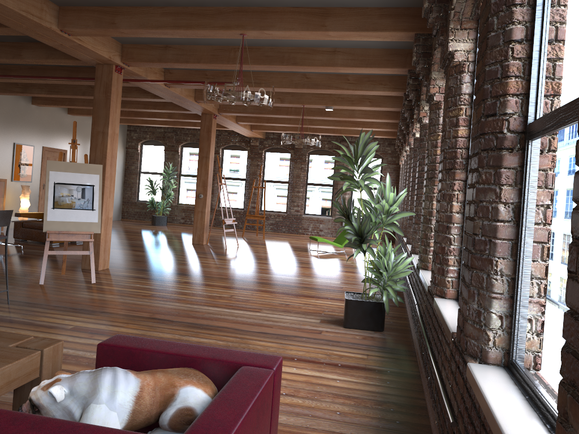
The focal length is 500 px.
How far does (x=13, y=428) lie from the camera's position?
1.51m

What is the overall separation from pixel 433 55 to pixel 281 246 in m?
8.38

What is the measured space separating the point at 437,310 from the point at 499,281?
1.29 m

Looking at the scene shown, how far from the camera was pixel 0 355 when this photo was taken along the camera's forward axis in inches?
87.9

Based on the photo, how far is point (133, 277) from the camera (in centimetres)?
713

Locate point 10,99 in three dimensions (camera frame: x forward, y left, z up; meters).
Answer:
(11.96, 6.66, 2.25)

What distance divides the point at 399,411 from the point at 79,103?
453 inches

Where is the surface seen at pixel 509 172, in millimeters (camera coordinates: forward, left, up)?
(2148, -944, 91)

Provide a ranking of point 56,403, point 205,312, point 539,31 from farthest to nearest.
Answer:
1. point 205,312
2. point 539,31
3. point 56,403

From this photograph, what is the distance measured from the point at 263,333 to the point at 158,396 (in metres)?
2.93

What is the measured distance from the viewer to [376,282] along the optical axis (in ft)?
16.8

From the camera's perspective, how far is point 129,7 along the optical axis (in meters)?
5.81

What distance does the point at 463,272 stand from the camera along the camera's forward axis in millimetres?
2464

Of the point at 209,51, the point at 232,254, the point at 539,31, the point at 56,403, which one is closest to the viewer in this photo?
the point at 56,403

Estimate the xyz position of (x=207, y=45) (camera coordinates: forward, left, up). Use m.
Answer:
(7.17, 1.17, 2.13)

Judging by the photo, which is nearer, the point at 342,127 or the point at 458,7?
the point at 458,7

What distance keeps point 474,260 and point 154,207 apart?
49.8 feet

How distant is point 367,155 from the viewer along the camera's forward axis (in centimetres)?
527

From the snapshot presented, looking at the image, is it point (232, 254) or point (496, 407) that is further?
point (232, 254)

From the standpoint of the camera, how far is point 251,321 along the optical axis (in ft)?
17.2

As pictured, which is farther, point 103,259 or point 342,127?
point 342,127

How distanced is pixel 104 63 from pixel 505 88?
21.5 ft

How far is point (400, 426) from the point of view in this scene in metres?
3.04
